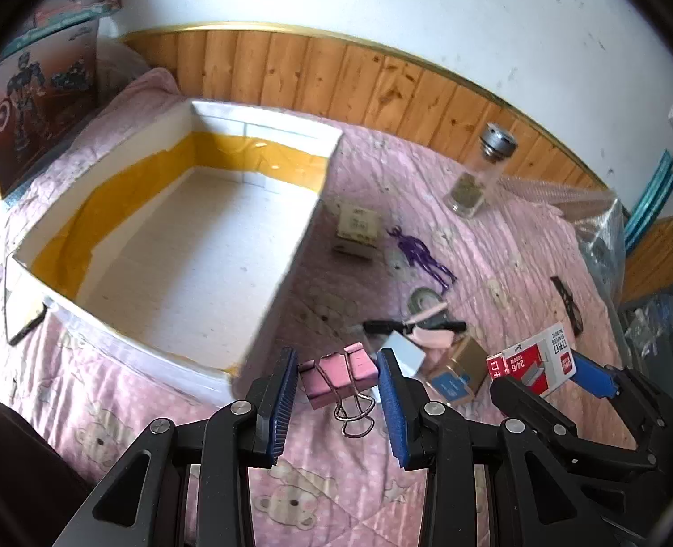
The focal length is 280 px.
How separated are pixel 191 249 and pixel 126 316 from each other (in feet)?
0.356

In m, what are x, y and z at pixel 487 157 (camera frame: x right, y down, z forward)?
(0.262, -0.204, 0.400)

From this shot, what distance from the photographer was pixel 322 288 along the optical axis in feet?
0.989

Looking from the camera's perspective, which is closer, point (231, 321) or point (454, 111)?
point (231, 321)

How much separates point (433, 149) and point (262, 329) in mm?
688

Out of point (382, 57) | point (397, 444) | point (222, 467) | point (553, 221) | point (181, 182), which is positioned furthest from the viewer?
point (553, 221)

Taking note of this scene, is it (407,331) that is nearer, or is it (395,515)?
(395,515)

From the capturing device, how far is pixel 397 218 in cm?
41.6

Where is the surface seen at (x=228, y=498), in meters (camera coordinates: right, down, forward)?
(-0.023, 0.048, 0.041)

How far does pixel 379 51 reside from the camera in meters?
0.473

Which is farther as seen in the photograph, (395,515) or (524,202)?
(524,202)

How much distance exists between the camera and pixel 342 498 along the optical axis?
0.565ft

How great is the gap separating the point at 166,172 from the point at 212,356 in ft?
0.835

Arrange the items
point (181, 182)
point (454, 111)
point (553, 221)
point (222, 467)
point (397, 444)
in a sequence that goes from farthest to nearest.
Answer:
1. point (553, 221)
2. point (454, 111)
3. point (181, 182)
4. point (397, 444)
5. point (222, 467)

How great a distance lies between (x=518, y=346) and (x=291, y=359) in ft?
0.397

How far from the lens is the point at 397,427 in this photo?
0.073 m

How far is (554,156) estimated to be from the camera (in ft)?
1.826

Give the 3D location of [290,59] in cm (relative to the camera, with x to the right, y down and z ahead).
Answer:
(-10.8, -51.2, 50.6)

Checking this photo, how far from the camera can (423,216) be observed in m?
0.442

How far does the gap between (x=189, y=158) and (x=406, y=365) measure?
0.397 meters

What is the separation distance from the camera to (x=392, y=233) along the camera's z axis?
0.383m

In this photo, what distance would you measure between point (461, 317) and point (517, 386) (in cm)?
22.9

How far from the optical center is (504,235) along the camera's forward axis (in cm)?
49.2
